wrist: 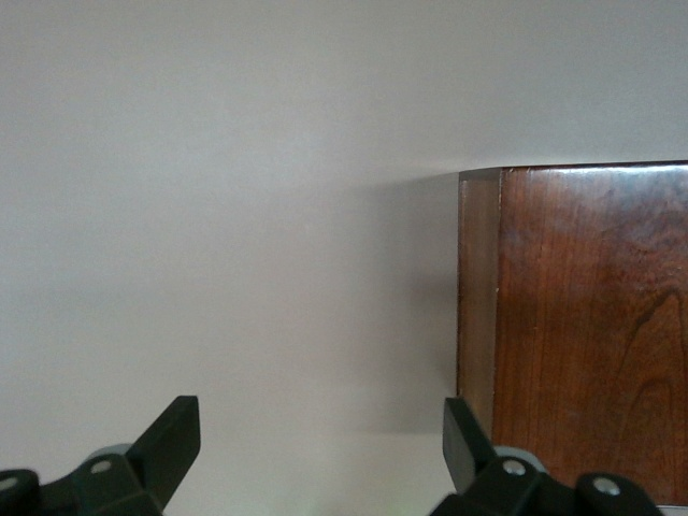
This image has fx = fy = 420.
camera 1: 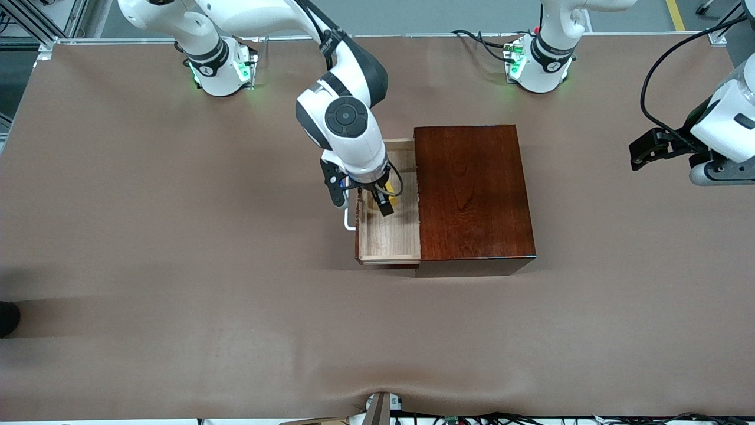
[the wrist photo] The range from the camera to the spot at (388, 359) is 0.64 meters.
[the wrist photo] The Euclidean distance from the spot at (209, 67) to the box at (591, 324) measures 0.57 meters.
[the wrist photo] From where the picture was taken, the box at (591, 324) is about 0.39 meters away.
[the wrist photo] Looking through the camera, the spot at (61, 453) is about 0.72 meters away.
